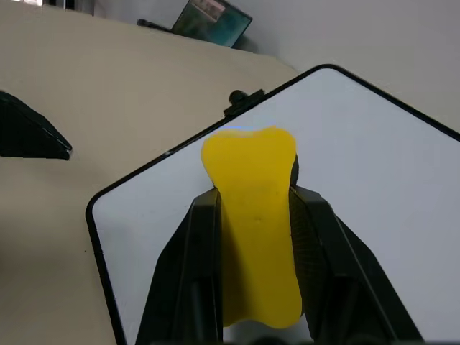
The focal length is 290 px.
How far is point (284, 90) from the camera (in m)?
0.221
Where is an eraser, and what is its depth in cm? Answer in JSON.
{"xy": [254, 215], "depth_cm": 9.4}
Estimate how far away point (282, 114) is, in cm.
20.7
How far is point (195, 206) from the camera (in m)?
0.083
